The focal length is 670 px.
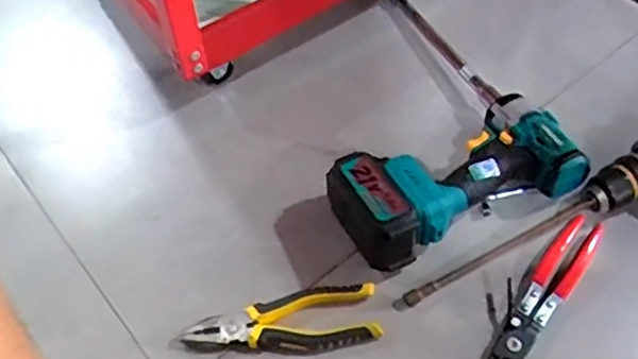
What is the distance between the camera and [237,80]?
0.749m

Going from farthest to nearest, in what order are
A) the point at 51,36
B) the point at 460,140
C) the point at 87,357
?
1. the point at 51,36
2. the point at 460,140
3. the point at 87,357

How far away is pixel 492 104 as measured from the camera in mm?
652

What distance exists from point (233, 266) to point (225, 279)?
1.6cm

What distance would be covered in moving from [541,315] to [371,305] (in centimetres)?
15.4

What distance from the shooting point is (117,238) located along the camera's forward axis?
2.245 feet

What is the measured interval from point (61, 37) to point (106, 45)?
6.6 centimetres

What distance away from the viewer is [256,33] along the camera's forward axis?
730 mm

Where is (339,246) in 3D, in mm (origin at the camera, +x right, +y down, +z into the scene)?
(20, 66, 650)

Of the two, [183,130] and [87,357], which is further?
[183,130]

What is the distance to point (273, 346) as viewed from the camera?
24.20 inches

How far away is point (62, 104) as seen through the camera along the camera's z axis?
77.0 cm

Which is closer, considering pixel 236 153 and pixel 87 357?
pixel 87 357

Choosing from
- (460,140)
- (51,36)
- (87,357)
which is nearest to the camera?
(87,357)

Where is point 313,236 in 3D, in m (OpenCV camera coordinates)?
(-0.006, 0.057, 0.662)

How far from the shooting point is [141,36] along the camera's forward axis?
0.767 meters

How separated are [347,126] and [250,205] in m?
0.139

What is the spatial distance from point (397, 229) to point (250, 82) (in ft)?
0.874

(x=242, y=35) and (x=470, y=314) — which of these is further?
(x=242, y=35)

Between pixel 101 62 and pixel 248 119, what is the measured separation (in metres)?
0.209

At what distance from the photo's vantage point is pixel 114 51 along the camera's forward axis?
2.688 feet

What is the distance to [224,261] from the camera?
2.213 feet

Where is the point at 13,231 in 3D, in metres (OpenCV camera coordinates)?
(-0.315, 0.053, 0.685)
